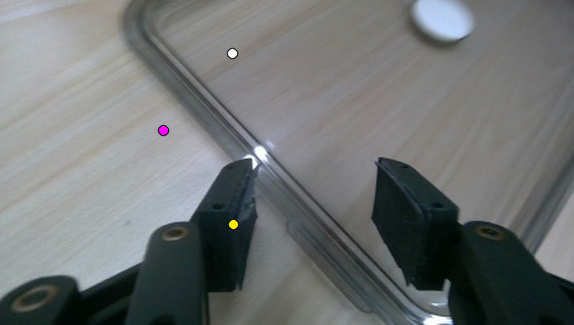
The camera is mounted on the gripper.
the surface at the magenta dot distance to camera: 12.0 cm
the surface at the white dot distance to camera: 14.2 cm
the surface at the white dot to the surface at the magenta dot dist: 5.1 cm
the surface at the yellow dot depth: 7.0 cm
